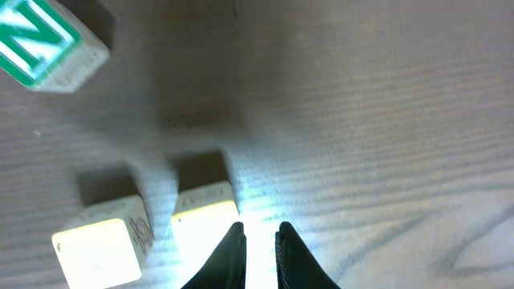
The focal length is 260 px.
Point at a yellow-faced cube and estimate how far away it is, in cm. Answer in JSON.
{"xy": [206, 213], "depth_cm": 11.9}
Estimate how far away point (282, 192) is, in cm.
15.7
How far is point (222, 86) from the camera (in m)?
0.141
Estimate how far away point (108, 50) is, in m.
0.127
